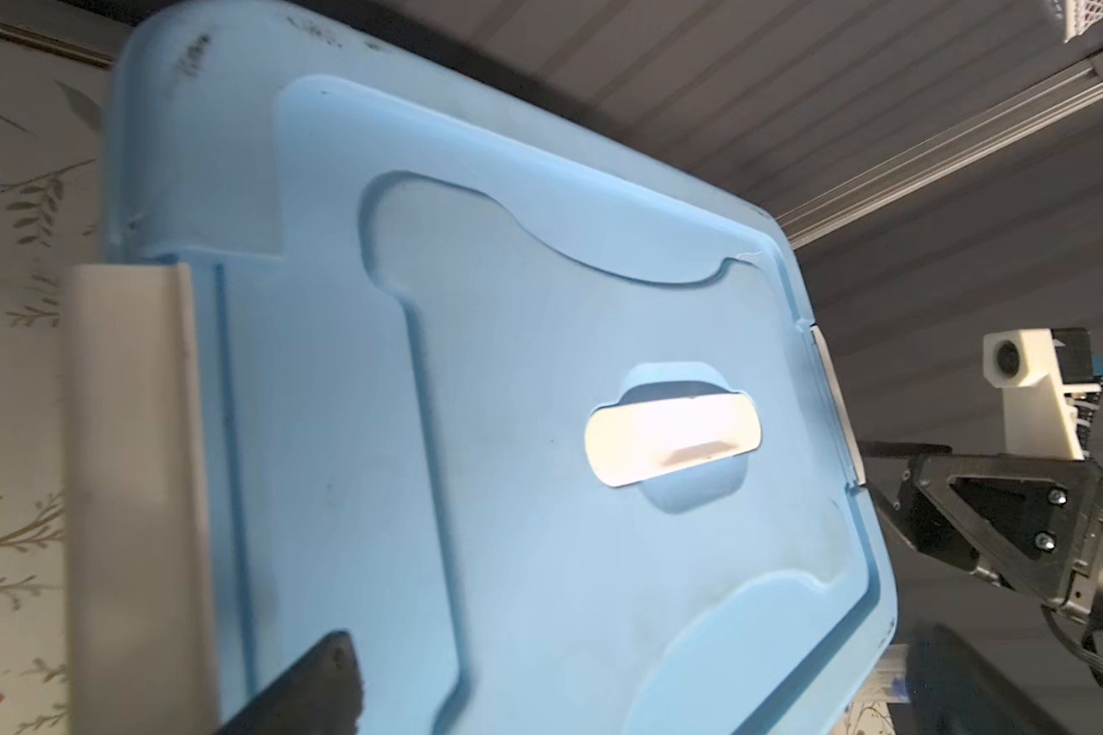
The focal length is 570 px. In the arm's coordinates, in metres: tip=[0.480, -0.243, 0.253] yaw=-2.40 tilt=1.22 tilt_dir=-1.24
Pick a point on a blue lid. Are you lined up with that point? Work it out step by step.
Blue lid: at (461, 276)
Where the gripper would land if lowered straight down: (442, 682)
Offset right in the image ~ -0.015 m, after correcting for the viewing angle (in raw pixels, the point is right of the landing spot)
Offset up in the image ~ 0.094 m
Image right, in the arm's axes = (cos(yaw), sin(yaw)) = (cos(-2.40), sin(-2.40)) = (-0.737, -0.675)
Image up, in the arm's axes = (-sin(yaw), cos(yaw)) = (0.675, -0.737)
Move = offset right * image right + offset up * image up = -0.015 * (-0.737, -0.675) + 0.094 * (0.675, -0.737) = (0.075, -0.059) m
Target = tip + move = (0.480, -0.243) + (0.075, -0.059) = (0.555, -0.302) m
Distance to move = sqrt(0.075**2 + (-0.059)**2) = 0.095 m
Lined up (within 0.02 m)? 0.095 >= 0.02, so no
